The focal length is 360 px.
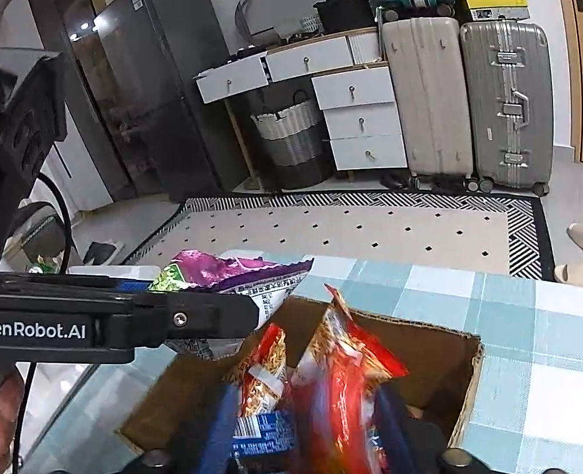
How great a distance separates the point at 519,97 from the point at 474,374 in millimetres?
1372

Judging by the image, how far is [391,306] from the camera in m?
0.362

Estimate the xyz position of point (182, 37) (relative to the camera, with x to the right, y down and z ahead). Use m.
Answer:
(-0.616, -1.172, 1.734)

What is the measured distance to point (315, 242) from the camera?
4.557 feet

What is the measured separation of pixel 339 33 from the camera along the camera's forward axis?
4.381 feet

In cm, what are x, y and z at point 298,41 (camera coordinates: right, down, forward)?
(2.5, -92.2, 147.4)

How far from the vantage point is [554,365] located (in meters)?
0.235

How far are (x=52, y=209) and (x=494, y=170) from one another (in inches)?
84.24

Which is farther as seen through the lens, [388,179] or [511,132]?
[388,179]

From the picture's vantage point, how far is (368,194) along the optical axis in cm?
161.8

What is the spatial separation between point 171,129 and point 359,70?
117.9 centimetres

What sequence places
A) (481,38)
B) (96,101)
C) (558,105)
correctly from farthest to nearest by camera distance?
(96,101) → (558,105) → (481,38)

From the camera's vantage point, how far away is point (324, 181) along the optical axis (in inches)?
74.08

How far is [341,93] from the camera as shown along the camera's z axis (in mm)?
1486

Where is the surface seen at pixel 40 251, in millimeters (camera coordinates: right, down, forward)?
(-1271, 6, 1468)

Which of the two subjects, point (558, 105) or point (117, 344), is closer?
point (117, 344)

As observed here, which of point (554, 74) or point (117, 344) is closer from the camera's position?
point (117, 344)

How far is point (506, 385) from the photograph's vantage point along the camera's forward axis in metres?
0.239

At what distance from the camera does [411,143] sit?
1.475m

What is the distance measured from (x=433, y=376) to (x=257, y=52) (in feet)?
5.678

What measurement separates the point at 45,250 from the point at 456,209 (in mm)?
1940

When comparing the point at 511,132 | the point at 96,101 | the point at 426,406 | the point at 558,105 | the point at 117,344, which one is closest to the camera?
the point at 117,344

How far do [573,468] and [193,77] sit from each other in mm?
2148
